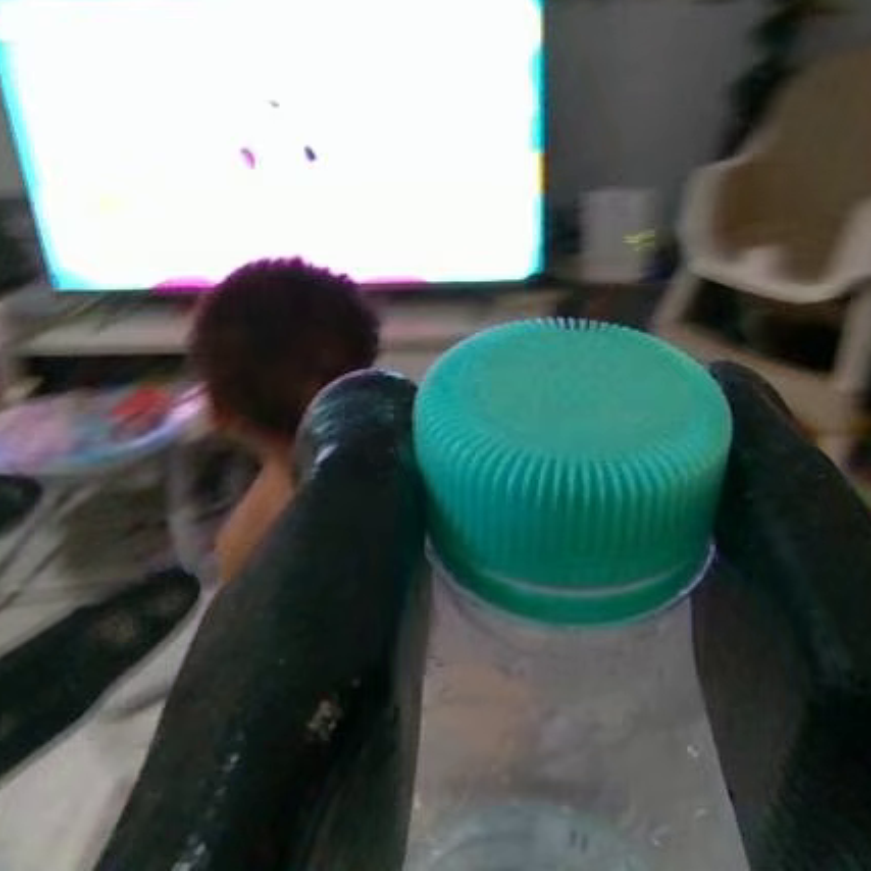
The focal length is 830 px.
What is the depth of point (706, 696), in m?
0.080
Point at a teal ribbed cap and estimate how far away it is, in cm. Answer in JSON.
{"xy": [576, 437], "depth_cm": 7.2}
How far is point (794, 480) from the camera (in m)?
0.072
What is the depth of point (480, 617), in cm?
7.9
